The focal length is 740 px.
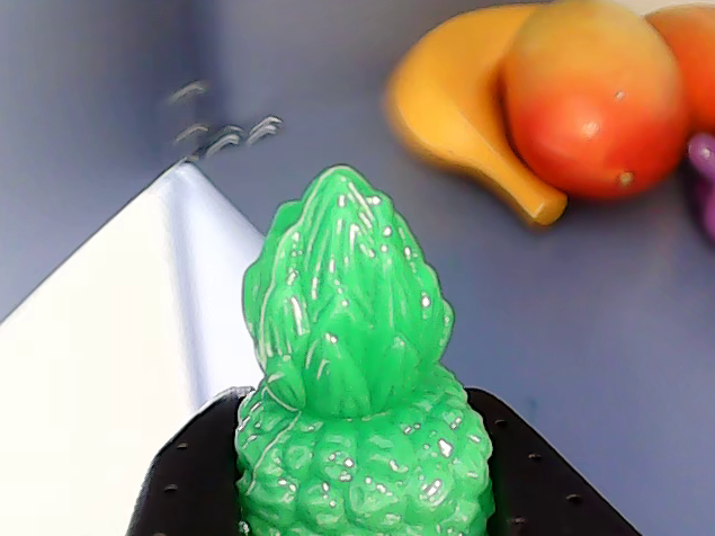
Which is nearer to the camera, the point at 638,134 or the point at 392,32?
the point at 638,134

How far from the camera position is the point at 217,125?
0.273 metres

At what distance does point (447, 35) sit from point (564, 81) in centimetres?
7.0

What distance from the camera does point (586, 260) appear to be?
0.774 ft

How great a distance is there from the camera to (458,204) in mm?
252

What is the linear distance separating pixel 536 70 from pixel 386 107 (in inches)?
3.55

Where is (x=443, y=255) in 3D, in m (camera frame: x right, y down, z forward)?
(0.028, -0.004, 0.241)

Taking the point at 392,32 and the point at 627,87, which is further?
the point at 392,32

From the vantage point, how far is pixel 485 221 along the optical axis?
0.813ft

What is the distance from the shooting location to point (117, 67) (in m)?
0.227

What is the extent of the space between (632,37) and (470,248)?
0.278 feet

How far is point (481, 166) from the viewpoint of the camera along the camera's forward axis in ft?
0.779

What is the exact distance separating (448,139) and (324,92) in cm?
7.5

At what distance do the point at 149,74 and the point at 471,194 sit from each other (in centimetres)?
11.5

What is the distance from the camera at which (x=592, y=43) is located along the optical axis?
0.710 feet

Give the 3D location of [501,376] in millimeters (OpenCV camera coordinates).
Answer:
(43, 32, 217)

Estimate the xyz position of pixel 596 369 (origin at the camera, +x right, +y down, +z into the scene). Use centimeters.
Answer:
(7.1, 3.0, 21.4)

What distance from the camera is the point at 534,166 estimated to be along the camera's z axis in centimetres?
22.6

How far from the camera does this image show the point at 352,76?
0.976ft
